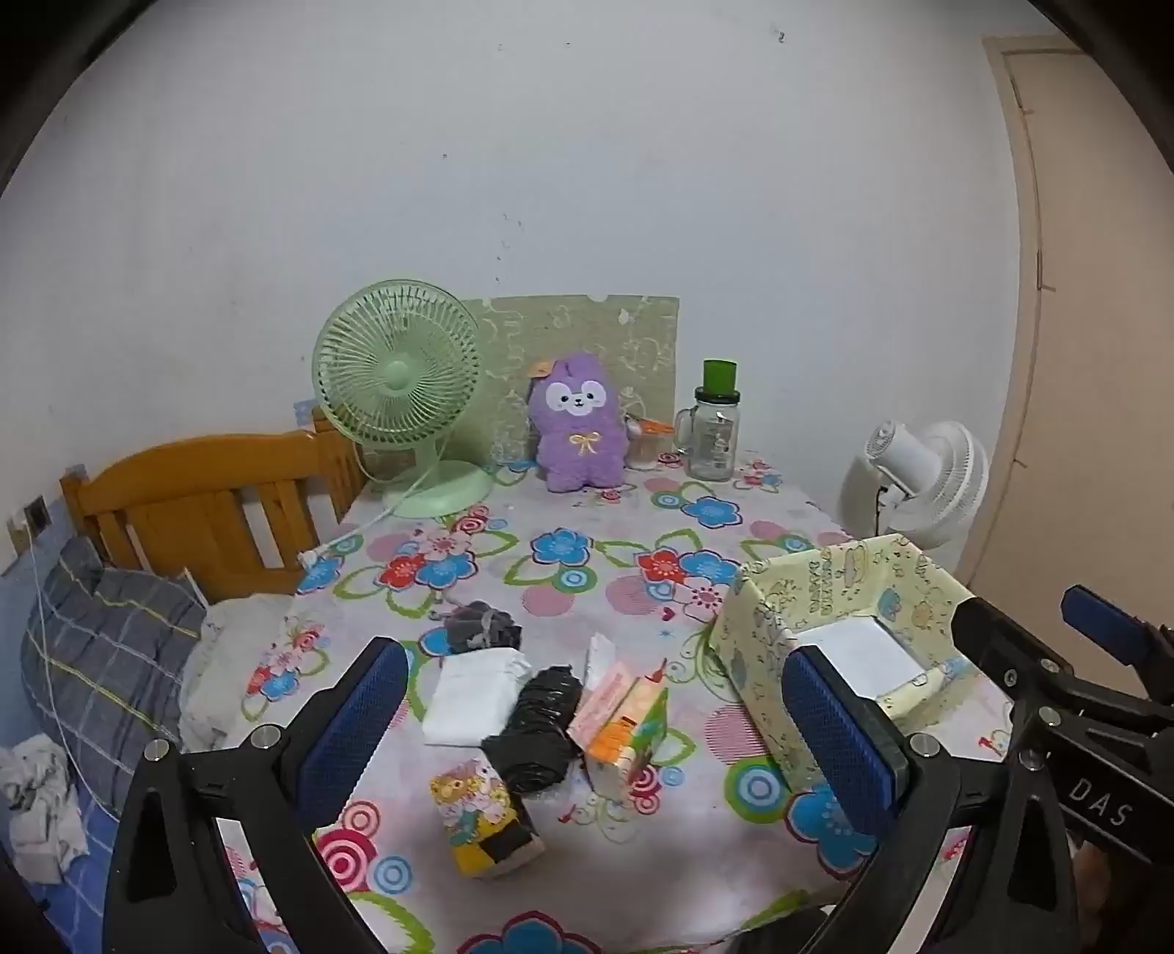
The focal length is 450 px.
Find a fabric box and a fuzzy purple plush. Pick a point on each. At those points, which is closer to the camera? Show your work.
Fabric box: pixel (882, 577), depth: about 37.0 cm
Fuzzy purple plush: pixel (572, 402), depth: about 65.8 cm
Depths: 37.0 < 65.8
Answer: fabric box
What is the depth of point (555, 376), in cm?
67.8
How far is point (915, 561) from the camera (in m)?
0.335
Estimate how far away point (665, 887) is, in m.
0.197
